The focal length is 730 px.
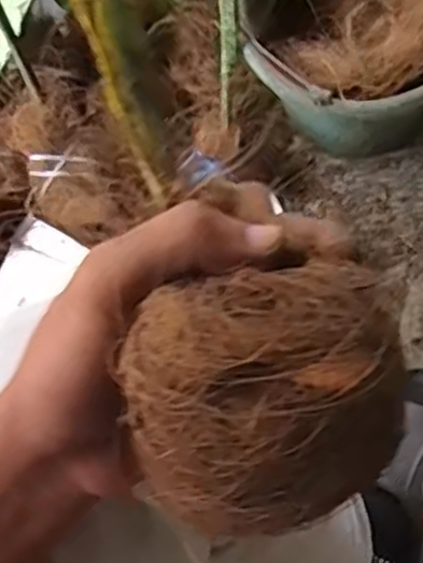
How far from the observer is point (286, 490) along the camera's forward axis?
20.9cm

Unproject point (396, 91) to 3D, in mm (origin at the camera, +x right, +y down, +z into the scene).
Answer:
(175, -174, 708)

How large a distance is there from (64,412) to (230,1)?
57.2cm

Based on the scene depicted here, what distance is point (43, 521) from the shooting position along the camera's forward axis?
0.870 ft

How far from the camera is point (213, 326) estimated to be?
0.204m

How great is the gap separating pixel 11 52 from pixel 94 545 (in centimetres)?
64.5

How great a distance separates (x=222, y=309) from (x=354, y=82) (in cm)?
54.8

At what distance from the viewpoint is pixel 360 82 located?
0.703 meters

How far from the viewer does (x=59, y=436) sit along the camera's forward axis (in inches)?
9.53

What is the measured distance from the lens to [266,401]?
0.204 meters

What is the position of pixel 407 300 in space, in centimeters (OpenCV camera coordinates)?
(21.7, 2.1, 79.6)

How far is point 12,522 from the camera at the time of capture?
0.261m

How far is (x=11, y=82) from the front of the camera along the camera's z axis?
834 mm

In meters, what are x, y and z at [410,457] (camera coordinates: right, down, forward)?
(0.186, 0.164, 0.652)

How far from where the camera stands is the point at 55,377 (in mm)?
235

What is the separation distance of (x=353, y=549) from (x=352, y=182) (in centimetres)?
48.1
